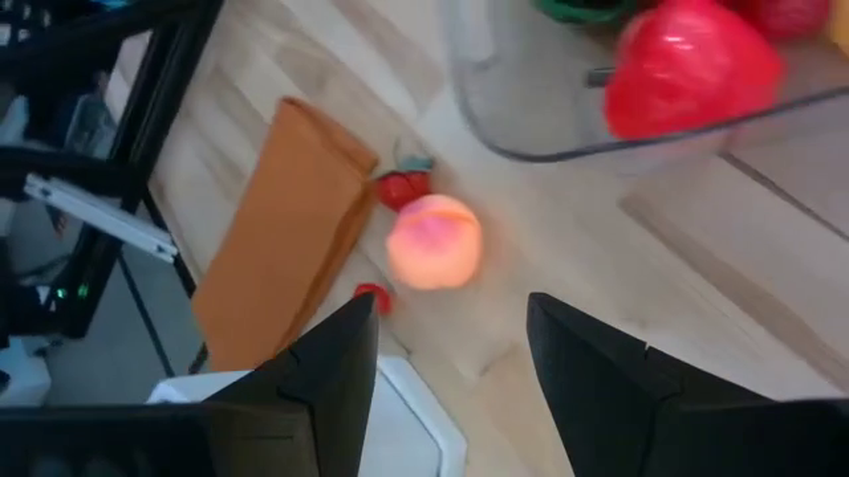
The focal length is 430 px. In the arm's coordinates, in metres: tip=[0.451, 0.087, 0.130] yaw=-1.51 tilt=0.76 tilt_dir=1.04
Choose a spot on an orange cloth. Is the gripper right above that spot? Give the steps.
Orange cloth: pixel (301, 216)
Going straight down, the gripper lands at: (611, 282)
Error right in the picture ≈ -0.211 m
Error up in the picture ≈ 0.041 m
Picture right, in the arm's axes = (cos(yaw), sin(yaw)) = (cos(-1.51), sin(-1.51)) = (0.061, -0.998)
Picture up, in the arm's axes = (-sin(yaw), cos(yaw)) = (0.998, 0.061)
Move = error right · picture right + error up · picture up = -0.211 · (0.061, -0.998) + 0.041 · (0.998, 0.061) = (0.028, 0.213) m
Goal = tip + move = (0.451, 0.087) + (0.028, 0.213) = (0.479, 0.300) m
Length of the move = √(0.028² + 0.213²) = 0.215 m
Lined up (within 0.02 m)? 0.215 ≥ 0.02, so no
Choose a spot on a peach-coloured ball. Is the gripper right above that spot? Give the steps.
Peach-coloured ball: pixel (434, 243)
Going straight down, the gripper lands at: (611, 282)
Error right in the picture ≈ -0.076 m
Error up in the picture ≈ 0.020 m
Picture right, in the arm's axes = (cos(yaw), sin(yaw)) = (cos(-1.51), sin(-1.51)) = (0.061, -0.998)
Picture up, in the arm's axes = (-sin(yaw), cos(yaw)) = (0.998, 0.061)
Move = error right · picture right + error up · picture up = -0.076 · (0.061, -0.998) + 0.020 · (0.998, 0.061) = (0.015, 0.077) m
Goal = tip + move = (0.451, 0.087) + (0.015, 0.077) = (0.466, 0.164) m
Length of the move = √(0.015² + 0.077²) = 0.078 m
Lined up (within 0.02 m)? 0.078 ≥ 0.02, so no
